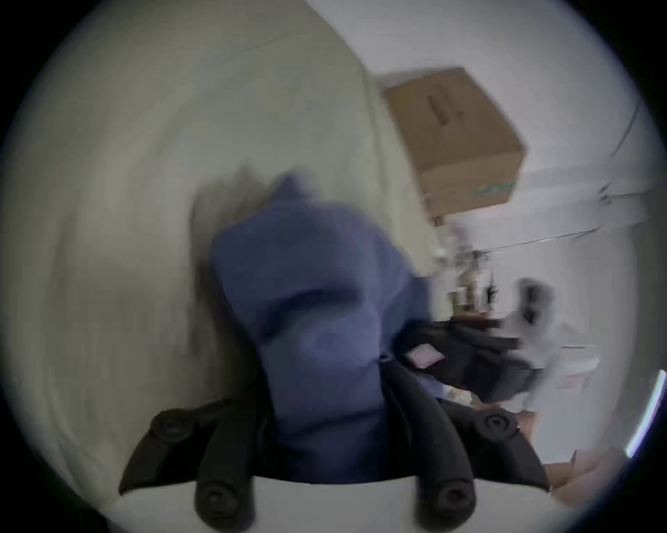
Question: what is distance between the surface at (x=406, y=186) and the surface at (x=472, y=347)
Use centimetres. Answer in a sentence.
Answer: The Euclidean distance from the surface at (x=406, y=186) to the surface at (x=472, y=347) measures 37.5 centimeters.

Question: Determine whether the surface at (x=406, y=186) or the surface at (x=361, y=131) is closer to the camera. Answer in a sentence.
Answer: Of the surface at (x=406, y=186) and the surface at (x=361, y=131), the lower depth value goes to the surface at (x=361, y=131).

Question: Would the surface at (x=475, y=136) be more than 90 centimeters from the camera in this shot? Reply YES or NO.
Answer: NO

Question: Need depth of the surface at (x=365, y=153) from the camera. Use centimetres. Answer in a sentence.
Answer: The distance from the camera to the surface at (x=365, y=153) is 20.8 centimeters.

Question: I'm trying to figure out if the surface at (x=398, y=165) or the surface at (x=472, y=347) is closer to the camera. Which? Answer in a sentence.
Answer: In the comparison between the surface at (x=398, y=165) and the surface at (x=472, y=347), the closer to the camera is the surface at (x=472, y=347).

Question: Between the surface at (x=375, y=96) and the surface at (x=398, y=165), what's the distance? Use centimetres. Answer in a sentence.
Answer: From the surface at (x=375, y=96) to the surface at (x=398, y=165) it is 26.9 centimeters.

Question: In this photo, does the surface at (x=375, y=96) lie less than 100 centimeters from the point the shot was taken from? Reply YES or NO.
Answer: YES

